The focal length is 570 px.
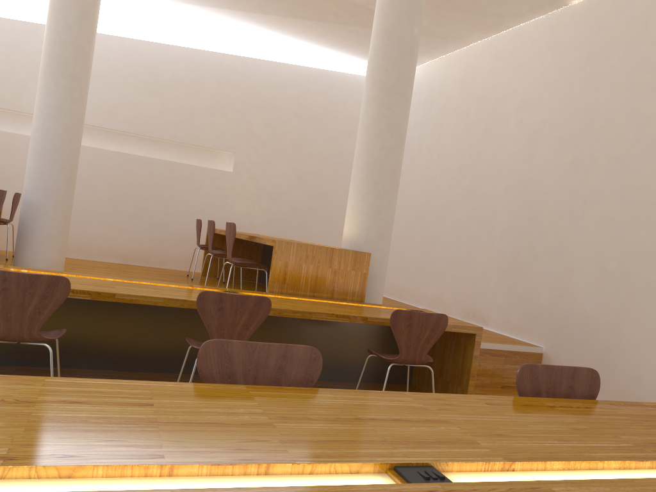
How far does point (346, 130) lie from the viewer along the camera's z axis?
26.6 feet

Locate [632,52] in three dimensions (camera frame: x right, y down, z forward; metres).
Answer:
(2.41, -1.53, 4.49)

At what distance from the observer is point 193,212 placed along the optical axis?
743cm

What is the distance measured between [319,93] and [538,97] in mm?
3352

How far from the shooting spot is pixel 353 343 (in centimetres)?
427

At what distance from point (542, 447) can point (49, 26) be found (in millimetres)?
5389

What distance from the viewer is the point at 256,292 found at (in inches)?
155

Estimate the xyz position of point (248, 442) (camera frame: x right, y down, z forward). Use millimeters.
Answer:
(-160, 397, 1146)

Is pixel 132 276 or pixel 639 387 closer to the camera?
pixel 639 387

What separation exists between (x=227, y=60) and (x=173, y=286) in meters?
4.67

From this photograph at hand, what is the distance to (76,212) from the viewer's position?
6.93 metres

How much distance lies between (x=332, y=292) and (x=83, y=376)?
1.77 m

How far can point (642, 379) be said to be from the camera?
13.3ft

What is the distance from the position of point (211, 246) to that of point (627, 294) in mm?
3565

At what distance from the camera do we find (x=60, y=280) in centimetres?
261

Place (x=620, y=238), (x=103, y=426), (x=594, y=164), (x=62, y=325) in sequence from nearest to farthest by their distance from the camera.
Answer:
(x=103, y=426)
(x=62, y=325)
(x=620, y=238)
(x=594, y=164)

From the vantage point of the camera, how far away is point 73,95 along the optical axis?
516cm

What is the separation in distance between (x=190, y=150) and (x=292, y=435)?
6.81 m

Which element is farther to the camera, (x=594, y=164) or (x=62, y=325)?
(x=594, y=164)

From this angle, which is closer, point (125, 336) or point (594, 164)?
point (125, 336)

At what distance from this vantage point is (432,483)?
1.07 meters

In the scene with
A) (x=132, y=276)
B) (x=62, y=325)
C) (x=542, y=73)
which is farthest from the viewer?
(x=132, y=276)

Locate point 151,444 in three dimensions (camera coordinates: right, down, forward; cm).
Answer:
(-33, 37, 107)
